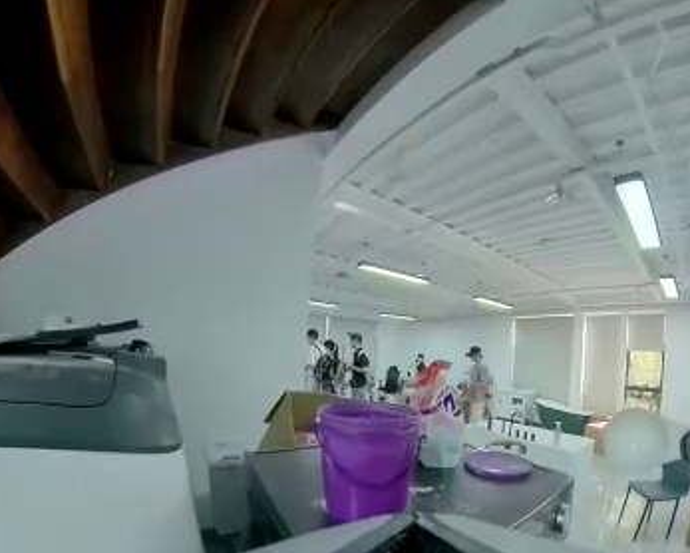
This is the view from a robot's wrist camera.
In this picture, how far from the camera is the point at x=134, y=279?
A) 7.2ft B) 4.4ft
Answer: B
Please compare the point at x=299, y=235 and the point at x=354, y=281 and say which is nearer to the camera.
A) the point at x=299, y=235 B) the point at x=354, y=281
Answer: A
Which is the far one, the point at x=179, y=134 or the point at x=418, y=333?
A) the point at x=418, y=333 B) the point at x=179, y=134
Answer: A
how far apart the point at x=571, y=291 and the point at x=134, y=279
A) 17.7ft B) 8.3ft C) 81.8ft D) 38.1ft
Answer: A
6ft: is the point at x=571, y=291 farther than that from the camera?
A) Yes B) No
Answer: A
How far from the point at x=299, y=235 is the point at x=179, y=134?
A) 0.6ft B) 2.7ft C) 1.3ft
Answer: B
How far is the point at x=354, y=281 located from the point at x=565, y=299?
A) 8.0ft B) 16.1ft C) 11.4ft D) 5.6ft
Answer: C
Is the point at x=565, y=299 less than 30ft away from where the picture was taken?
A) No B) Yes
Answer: B
